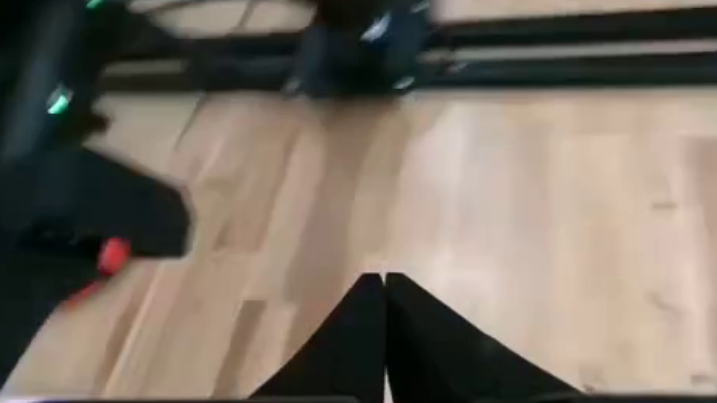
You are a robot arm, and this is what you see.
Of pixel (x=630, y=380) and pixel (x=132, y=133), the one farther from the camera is pixel (x=132, y=133).
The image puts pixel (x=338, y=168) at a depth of 44.3 centimetres.
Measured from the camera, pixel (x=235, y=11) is 60.3 centimetres away.
